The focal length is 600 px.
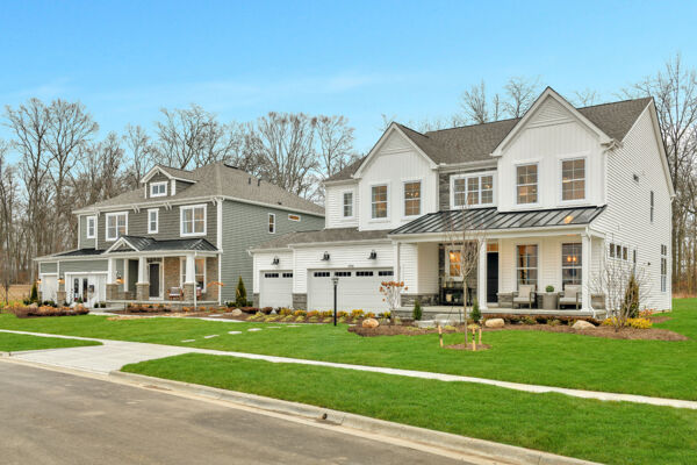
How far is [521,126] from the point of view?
73.3 feet

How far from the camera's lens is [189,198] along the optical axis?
112 feet

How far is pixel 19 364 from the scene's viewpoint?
50.4 feet

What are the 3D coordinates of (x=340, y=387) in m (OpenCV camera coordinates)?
(-0.13, 2.65, 10.29)

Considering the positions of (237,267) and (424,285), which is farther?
(237,267)

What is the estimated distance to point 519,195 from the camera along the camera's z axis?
2258 centimetres

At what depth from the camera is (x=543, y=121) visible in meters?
22.1

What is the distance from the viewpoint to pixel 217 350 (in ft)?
53.4

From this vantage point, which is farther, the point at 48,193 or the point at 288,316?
the point at 48,193

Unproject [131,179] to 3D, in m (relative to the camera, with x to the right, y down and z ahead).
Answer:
(-20.35, -4.96, 56.56)

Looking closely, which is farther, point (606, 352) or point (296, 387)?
point (606, 352)

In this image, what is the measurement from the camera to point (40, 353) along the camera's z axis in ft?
56.2

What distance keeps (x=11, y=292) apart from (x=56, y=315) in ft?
84.6

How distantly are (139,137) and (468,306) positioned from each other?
43.7m

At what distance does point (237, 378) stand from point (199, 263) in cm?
2298

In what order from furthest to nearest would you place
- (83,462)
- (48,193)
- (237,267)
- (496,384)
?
(48,193)
(237,267)
(496,384)
(83,462)

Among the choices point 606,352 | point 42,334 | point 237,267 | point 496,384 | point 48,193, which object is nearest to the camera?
point 496,384

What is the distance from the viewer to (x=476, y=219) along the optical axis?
73.7ft

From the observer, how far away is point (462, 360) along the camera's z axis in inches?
495

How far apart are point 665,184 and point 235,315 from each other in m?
20.7

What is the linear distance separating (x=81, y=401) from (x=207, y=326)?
12.2 meters

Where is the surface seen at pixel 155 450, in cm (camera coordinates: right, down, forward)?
(-226, 254, 703)

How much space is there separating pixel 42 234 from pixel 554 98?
50.4 m
